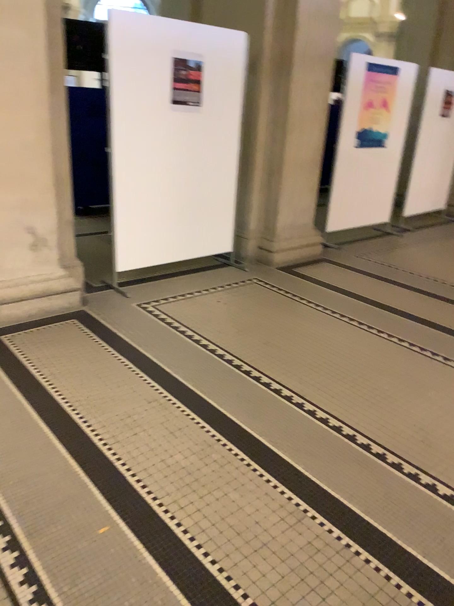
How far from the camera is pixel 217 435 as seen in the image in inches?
90.7

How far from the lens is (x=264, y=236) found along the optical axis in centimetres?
481

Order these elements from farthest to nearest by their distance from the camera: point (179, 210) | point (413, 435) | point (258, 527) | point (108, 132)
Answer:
point (179, 210), point (108, 132), point (413, 435), point (258, 527)

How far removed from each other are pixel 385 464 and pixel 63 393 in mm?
1576

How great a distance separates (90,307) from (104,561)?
215cm

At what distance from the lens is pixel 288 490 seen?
201cm

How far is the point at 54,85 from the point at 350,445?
263 centimetres

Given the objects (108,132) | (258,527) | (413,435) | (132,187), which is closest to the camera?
(258,527)

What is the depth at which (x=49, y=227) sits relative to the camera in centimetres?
333

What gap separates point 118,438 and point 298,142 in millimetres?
3296

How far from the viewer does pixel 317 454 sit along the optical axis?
221 cm

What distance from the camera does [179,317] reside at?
3512mm

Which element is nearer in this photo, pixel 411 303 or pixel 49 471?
pixel 49 471

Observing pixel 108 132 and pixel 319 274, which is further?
pixel 319 274

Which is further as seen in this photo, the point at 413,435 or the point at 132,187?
the point at 132,187

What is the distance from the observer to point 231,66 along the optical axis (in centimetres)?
408

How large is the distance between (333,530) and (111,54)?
10.5 ft

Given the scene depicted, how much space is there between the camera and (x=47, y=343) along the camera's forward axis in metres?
3.04

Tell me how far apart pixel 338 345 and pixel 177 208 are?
70.1 inches

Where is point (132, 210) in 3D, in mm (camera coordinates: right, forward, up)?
(-732, 3926, 669)

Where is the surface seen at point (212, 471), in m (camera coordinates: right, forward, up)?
(-0.05, 2.08, -0.72)

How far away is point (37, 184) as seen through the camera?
319 cm

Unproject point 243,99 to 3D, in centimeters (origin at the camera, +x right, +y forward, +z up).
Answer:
(15, 437, 171)
